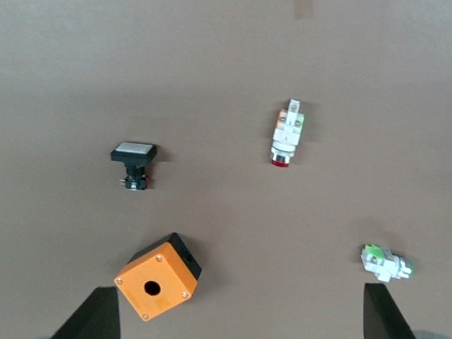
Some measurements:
- Does the orange box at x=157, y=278 lie closer than 80 centimetres to the tips of the claw? Reply YES or NO.
- YES
